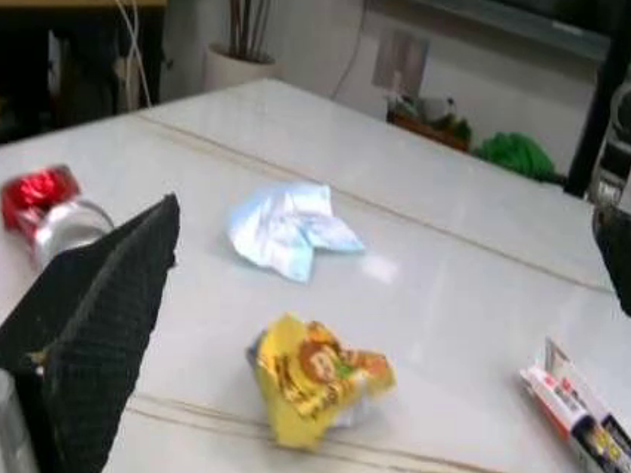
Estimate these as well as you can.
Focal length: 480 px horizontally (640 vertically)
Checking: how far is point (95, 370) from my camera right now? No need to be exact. 8 cm
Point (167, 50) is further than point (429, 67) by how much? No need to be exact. 59 cm
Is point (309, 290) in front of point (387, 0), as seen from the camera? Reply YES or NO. YES
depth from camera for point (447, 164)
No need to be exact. 78 cm
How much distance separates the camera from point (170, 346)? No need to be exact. 33 cm
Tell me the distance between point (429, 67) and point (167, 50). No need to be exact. 161 cm
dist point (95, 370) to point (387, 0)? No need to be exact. 247 cm
